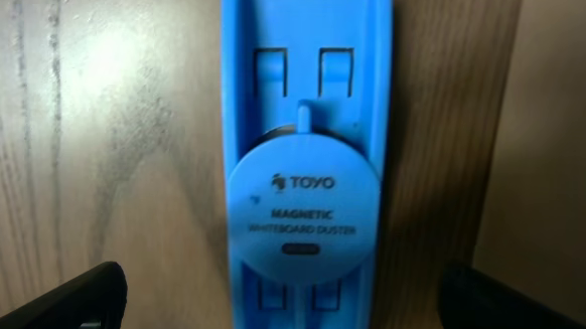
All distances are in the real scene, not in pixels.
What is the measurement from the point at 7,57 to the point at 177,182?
0.253 feet

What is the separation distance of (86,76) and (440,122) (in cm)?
13.4

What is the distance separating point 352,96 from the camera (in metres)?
0.105

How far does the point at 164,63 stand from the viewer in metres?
0.118

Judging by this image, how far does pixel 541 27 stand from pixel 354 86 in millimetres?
66

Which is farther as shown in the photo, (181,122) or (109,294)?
(181,122)

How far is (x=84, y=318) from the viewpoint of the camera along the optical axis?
74mm

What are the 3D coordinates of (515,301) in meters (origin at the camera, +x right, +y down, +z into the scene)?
(0.046, 0.029, 0.070)

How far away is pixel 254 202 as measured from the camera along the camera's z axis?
105 millimetres

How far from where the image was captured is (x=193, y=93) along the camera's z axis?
0.121 metres

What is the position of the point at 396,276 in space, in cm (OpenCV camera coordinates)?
(4.5, 4.9, 14.3)

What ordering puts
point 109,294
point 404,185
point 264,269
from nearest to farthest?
point 109,294 < point 264,269 < point 404,185

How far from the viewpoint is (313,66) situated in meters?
0.103

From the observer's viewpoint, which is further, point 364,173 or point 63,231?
point 63,231

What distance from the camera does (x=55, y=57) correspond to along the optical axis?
11.6cm

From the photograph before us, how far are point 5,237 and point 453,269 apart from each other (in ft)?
0.576

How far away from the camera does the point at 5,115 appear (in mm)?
122

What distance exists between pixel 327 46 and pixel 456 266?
2.87 inches

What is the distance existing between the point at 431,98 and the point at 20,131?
15.9 cm

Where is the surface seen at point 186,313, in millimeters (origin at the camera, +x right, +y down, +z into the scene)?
(-49, 69, 147)

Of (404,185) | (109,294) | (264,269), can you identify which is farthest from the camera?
(404,185)

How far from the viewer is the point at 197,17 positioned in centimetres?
11.4

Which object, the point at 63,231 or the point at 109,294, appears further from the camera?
the point at 63,231
